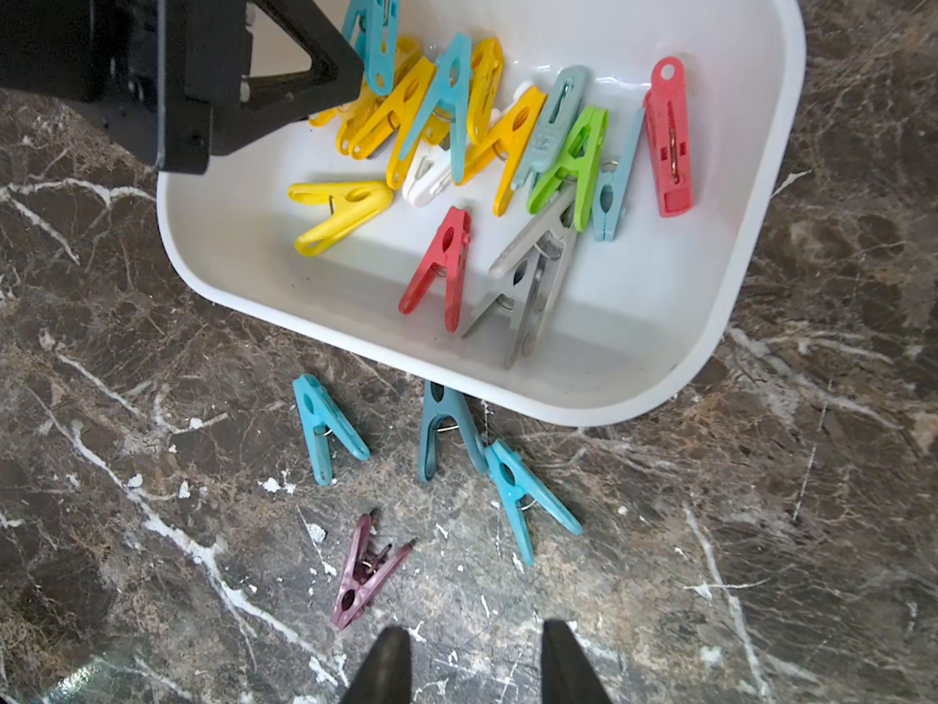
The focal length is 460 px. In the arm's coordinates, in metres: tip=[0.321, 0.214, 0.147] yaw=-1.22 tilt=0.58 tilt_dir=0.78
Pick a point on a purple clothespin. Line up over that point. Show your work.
Purple clothespin: at (367, 567)
Where the gripper would land: (549, 515)
Error right in the picture ≈ -0.094 m
Error up in the picture ≈ -0.030 m
Picture right, in the arm's axes = (cos(yaw), sin(yaw)) = (cos(-1.22), sin(-1.22)) = (0.344, -0.939)
Picture up, in the arm's axes = (-sin(yaw), cos(yaw)) = (0.939, 0.344)
Move = error right × picture right + error up × picture up = -0.094 × (0.344, -0.939) + (-0.030) × (0.939, 0.344) = (-0.061, 0.078) m
New position = tip + move = (0.321, 0.214) + (-0.061, 0.078) = (0.260, 0.292) m
Length of the move = √((-0.061)² + 0.078²) = 0.099 m
Already lined up (within 0.02 m)? 0.099 ≥ 0.02, so no
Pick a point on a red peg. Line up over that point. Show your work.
Red peg: at (665, 100)
Where the gripper would land: (549, 515)
Error right in the picture ≈ 0.052 m
Error up in the picture ≈ 0.166 m
Picture right, in the arm's axes = (cos(yaw), sin(yaw)) = (cos(-1.22), sin(-1.22)) = (0.344, -0.939)
Picture up, in the arm's axes = (-sin(yaw), cos(yaw)) = (0.939, 0.344)
Move = error right × picture right + error up × picture up = 0.052 × (0.344, -0.939) + 0.166 × (0.939, 0.344) = (0.174, 0.008) m
New position = tip + move = (0.321, 0.214) + (0.174, 0.008) = (0.495, 0.222) m
Length of the move = √(0.174² + 0.008²) = 0.174 m
Already lined up (within 0.02 m)? 0.174 ≥ 0.02, so no
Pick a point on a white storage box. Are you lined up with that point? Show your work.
White storage box: at (633, 332)
Where the gripper would land: (549, 515)
Error right in the picture ≈ 0.040 m
Error up in the picture ≈ 0.081 m
Picture right, in the arm's axes = (cos(yaw), sin(yaw)) = (cos(-1.22), sin(-1.22)) = (0.344, -0.939)
Picture up, in the arm's axes = (-sin(yaw), cos(yaw)) = (0.939, 0.344)
Move = error right × picture right + error up × picture up = 0.040 × (0.344, -0.939) + 0.081 × (0.939, 0.344) = (0.090, -0.010) m
New position = tip + move = (0.321, 0.214) + (0.090, -0.010) = (0.411, 0.204) m
Length of the move = √(0.090² + (-0.010)²) = 0.091 m
Lined up (within 0.02 m)? 0.091 ≥ 0.02, so no
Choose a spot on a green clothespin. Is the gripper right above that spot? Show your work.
Green clothespin: at (578, 157)
Where the gripper would land: (549, 515)
Error right in the picture ≈ 0.016 m
Error up in the picture ≈ 0.155 m
Picture right, in the arm's axes = (cos(yaw), sin(yaw)) = (cos(-1.22), sin(-1.22)) = (0.344, -0.939)
Picture up, in the arm's axes = (-sin(yaw), cos(yaw)) = (0.939, 0.344)
Move = error right × picture right + error up × picture up = 0.016 × (0.344, -0.939) + 0.155 × (0.939, 0.344) = (0.151, 0.038) m
New position = tip + move = (0.321, 0.214) + (0.151, 0.038) = (0.472, 0.252) m
Length of the move = √(0.151² + 0.038²) = 0.156 m
Lined up (within 0.02 m)? 0.156 ≥ 0.02, so no
